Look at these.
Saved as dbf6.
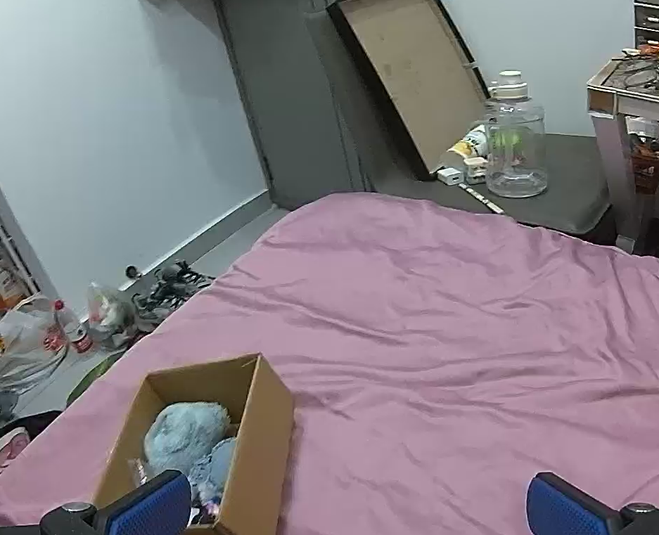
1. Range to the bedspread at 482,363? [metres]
0.56 metres
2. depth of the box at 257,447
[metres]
0.45 metres
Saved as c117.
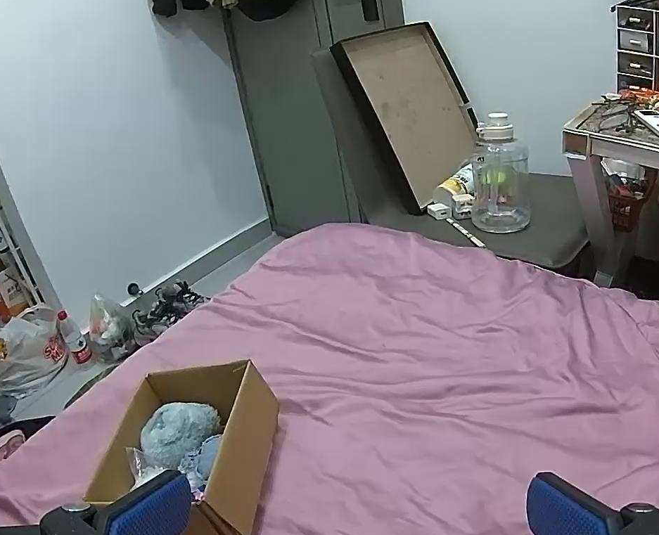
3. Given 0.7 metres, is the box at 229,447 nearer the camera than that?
Yes
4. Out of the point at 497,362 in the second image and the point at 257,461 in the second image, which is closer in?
The point at 257,461 in the second image
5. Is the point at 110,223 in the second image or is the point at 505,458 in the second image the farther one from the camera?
The point at 110,223 in the second image
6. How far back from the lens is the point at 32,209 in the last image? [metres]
1.45 metres
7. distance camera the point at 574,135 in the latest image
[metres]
0.68 metres
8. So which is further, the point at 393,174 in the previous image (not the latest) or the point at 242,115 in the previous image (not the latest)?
The point at 242,115 in the previous image (not the latest)
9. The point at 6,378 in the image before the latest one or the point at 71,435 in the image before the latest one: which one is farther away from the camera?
The point at 6,378 in the image before the latest one
